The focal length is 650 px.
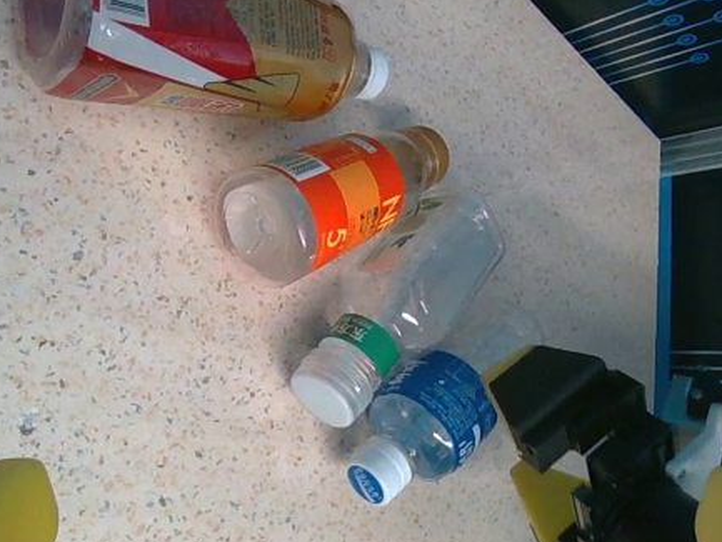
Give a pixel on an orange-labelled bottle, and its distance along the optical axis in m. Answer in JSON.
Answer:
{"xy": [324, 200], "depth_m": 0.298}

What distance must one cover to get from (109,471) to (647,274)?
63.0 cm

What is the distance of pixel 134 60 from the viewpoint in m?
0.241

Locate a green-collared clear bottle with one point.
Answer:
(416, 284)

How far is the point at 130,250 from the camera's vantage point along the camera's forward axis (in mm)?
297

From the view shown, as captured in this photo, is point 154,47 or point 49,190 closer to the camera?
point 154,47

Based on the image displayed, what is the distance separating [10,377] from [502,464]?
14.13 inches

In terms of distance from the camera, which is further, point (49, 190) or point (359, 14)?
point (359, 14)

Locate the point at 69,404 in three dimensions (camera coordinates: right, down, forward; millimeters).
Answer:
(-122, 56, 272)

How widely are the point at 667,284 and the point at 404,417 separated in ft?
1.832

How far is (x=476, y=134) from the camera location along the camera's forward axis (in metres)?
0.504

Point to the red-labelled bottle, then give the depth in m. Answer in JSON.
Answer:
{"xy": [182, 17], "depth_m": 0.249}

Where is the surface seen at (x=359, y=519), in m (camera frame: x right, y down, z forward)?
(-0.001, 0.147, 0.386)

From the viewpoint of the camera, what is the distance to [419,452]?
1.183ft

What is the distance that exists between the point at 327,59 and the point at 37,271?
159mm

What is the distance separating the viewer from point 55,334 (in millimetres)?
270

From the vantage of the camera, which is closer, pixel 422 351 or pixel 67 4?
pixel 67 4

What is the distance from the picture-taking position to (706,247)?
2.588ft

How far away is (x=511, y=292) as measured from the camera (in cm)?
52.2

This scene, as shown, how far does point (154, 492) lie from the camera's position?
29.6 cm
